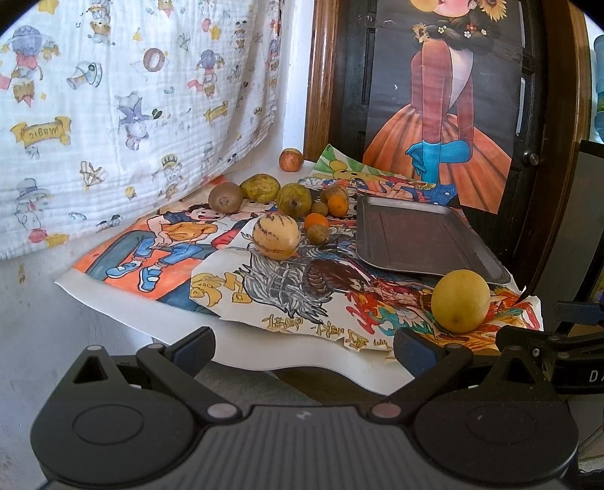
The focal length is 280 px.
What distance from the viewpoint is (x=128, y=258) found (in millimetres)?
270

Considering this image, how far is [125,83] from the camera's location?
0.225 m

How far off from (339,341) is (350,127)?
95.3 centimetres

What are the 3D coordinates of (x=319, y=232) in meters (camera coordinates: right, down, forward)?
(0.018, -0.035, 0.341)

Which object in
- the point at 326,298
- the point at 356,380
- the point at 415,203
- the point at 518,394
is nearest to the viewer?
the point at 518,394

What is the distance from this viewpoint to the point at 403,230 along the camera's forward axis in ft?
1.396

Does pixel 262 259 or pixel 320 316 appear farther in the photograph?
pixel 262 259

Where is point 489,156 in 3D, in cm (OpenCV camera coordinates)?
(70.6, -40.3, 84.5)

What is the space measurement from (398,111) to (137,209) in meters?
0.923

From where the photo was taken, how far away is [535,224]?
31.49 inches

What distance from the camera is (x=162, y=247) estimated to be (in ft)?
0.995

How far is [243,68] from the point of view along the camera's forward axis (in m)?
0.436

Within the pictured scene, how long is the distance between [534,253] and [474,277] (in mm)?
928

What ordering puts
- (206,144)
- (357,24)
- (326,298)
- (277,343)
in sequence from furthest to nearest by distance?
1. (357,24)
2. (206,144)
3. (326,298)
4. (277,343)

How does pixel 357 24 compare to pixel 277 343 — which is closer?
pixel 277 343

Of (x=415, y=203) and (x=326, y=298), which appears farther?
(x=415, y=203)

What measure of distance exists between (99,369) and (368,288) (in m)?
0.239

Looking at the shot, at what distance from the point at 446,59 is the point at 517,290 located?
0.919 metres

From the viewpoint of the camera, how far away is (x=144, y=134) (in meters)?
0.284

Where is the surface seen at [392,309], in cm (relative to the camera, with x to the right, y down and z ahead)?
(8.1, 4.4, 24.6)

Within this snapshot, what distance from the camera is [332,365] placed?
6.82 inches

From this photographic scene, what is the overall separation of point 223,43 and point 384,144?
740mm

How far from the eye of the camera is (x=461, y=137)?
846 millimetres
